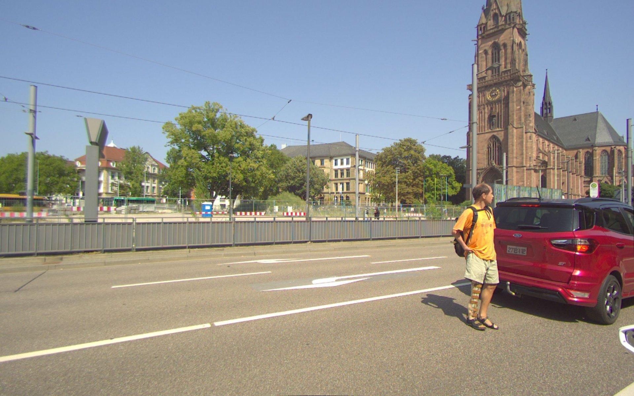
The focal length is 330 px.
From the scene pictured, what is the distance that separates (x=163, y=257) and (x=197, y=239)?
1.23 metres

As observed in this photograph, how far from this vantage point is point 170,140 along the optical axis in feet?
198

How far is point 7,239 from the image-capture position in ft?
25.9

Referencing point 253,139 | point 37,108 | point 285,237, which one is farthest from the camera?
point 253,139

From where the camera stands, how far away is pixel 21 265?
7.56 meters

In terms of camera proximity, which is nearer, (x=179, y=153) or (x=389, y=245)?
(x=389, y=245)

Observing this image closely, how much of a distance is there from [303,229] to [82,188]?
266 inches

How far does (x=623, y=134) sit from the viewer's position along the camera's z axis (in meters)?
27.1

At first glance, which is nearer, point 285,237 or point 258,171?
point 285,237

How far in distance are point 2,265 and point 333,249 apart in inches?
341

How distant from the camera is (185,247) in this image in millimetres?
9802

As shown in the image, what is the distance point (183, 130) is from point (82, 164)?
54.3 meters

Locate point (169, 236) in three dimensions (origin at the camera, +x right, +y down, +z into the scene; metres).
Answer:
(-4.48, 1.02, 9.70)

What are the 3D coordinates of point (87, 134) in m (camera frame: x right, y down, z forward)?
(-6.36, -1.72, 8.89)

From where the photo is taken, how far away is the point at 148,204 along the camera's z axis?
70.5 m

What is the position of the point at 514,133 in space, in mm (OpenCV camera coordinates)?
(46644, -15262, 77632)

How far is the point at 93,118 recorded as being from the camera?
8.95 m

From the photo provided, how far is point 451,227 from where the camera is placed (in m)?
4.04

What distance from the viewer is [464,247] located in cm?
398

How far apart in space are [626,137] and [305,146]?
30.2m

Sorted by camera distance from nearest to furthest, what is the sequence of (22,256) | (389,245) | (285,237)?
(22,256) < (285,237) < (389,245)

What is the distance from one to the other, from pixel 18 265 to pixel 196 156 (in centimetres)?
5151

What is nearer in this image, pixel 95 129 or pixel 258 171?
pixel 95 129
